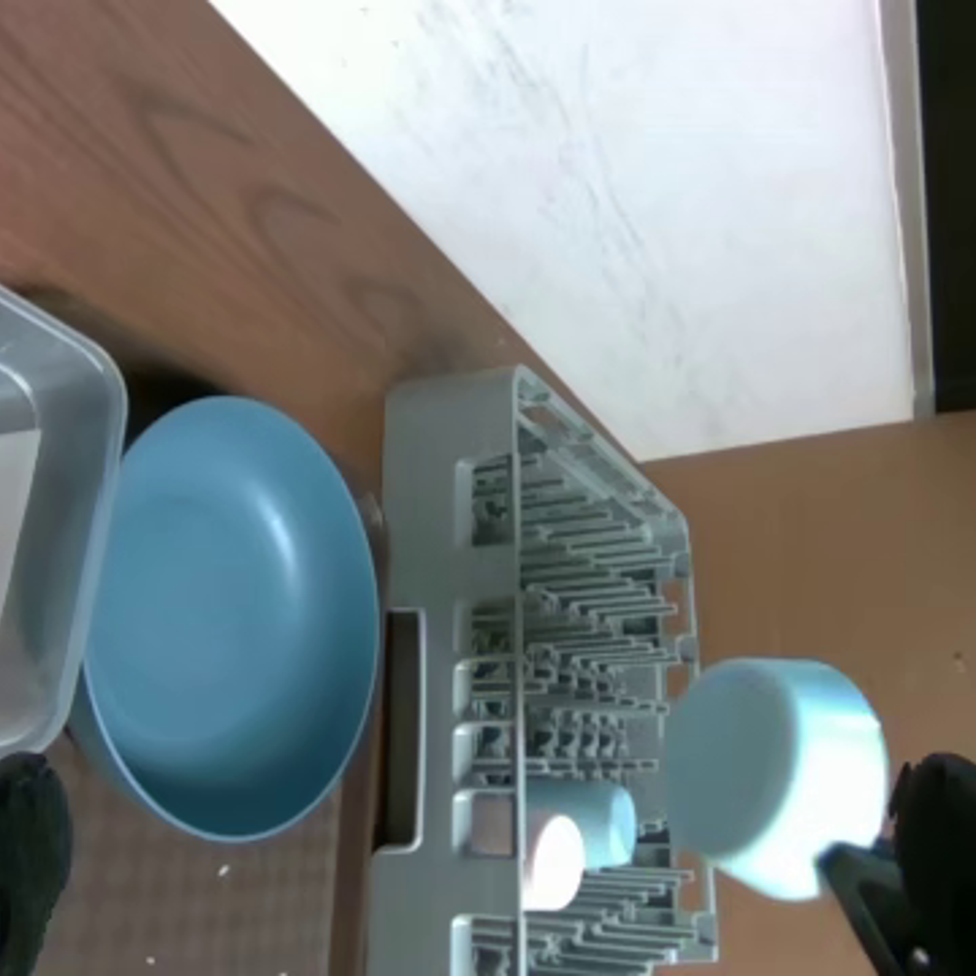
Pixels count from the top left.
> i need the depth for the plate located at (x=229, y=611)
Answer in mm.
460 mm
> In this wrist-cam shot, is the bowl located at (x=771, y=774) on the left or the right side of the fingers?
right
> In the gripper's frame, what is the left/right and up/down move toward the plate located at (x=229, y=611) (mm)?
130 mm left, 187 mm down
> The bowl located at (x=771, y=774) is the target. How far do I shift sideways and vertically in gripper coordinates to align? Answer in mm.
134 mm right, 220 mm down
